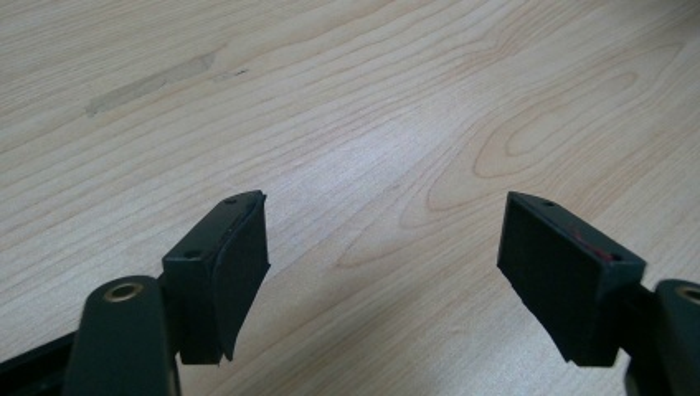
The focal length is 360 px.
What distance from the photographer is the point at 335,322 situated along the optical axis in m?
0.130

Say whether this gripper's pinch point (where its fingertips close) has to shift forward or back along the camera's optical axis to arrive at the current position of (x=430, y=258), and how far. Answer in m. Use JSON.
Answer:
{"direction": "forward", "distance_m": 0.031}

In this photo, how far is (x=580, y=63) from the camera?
0.201 m

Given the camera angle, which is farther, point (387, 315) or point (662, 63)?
point (662, 63)

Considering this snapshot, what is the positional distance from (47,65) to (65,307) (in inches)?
4.64

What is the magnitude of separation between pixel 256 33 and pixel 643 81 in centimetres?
21.4

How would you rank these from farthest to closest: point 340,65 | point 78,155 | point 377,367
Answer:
point 340,65, point 78,155, point 377,367

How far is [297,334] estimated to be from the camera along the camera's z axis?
0.419 feet

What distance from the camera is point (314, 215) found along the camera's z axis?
14.8cm

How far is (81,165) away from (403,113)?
14.3 cm

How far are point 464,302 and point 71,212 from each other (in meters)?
0.157

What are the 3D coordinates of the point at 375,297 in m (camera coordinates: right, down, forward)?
(0.010, 0.038, 0.136)

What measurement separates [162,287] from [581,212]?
0.168 meters

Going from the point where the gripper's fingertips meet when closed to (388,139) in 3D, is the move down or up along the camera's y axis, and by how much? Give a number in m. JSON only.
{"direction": "up", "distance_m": 0.035}

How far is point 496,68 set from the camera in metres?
0.193

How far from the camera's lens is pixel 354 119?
0.170 meters

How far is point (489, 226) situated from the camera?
153 millimetres

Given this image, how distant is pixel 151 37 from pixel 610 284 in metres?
0.212

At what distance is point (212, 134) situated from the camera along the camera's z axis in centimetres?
16.0

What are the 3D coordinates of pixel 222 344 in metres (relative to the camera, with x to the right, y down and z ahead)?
(-0.025, 0.029, 0.070)

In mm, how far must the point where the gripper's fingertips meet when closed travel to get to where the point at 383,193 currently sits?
42

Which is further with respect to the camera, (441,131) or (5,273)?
(441,131)

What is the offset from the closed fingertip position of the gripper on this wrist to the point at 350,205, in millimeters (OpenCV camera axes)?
(-9, -4, 38)

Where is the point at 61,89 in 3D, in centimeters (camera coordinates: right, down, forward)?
(-13.2, -5.0, 16.2)

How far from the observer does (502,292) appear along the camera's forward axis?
0.462 ft

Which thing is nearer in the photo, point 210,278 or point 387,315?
point 210,278

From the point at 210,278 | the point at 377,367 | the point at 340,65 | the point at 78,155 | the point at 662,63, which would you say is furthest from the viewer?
the point at 662,63
